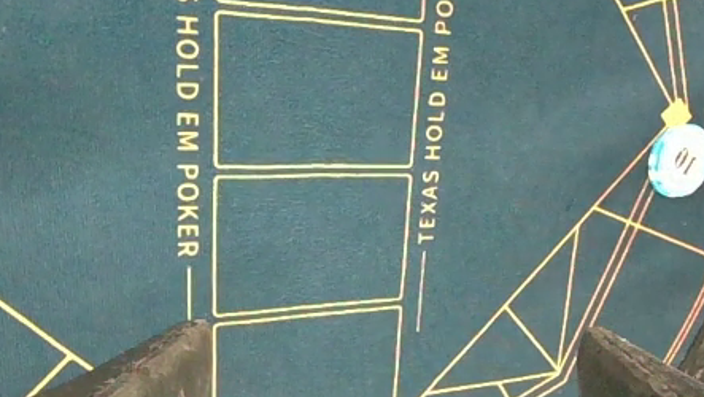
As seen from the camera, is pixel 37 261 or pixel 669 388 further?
pixel 37 261

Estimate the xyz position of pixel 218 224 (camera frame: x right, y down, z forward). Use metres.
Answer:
(-0.054, 0.011, 0.284)

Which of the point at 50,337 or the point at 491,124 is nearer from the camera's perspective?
the point at 50,337

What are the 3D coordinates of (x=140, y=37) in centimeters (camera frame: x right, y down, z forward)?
(-7.6, -5.8, 26.1)

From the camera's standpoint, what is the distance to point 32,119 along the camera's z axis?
252mm

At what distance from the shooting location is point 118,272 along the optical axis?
0.273 metres

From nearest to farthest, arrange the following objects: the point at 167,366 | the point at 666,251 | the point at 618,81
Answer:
the point at 167,366, the point at 618,81, the point at 666,251

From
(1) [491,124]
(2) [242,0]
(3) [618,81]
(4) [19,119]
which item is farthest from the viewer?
(3) [618,81]

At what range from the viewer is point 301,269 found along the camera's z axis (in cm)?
30.2

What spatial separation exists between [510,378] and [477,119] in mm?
142

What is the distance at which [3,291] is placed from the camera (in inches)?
10.17

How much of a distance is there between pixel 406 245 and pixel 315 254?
45 mm

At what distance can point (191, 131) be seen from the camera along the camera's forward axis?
274 millimetres

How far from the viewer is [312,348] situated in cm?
31.1

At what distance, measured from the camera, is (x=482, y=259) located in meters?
0.338

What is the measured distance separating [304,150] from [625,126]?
0.177 meters

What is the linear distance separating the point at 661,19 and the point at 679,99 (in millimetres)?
45

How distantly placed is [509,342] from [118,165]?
0.211 m

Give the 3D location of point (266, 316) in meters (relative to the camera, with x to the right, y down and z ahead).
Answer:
(-0.037, 0.052, 0.300)

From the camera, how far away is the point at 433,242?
32.5 cm

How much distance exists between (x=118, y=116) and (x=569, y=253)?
0.232m

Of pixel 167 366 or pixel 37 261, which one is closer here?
pixel 167 366

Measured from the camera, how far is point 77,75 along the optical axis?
0.255 metres
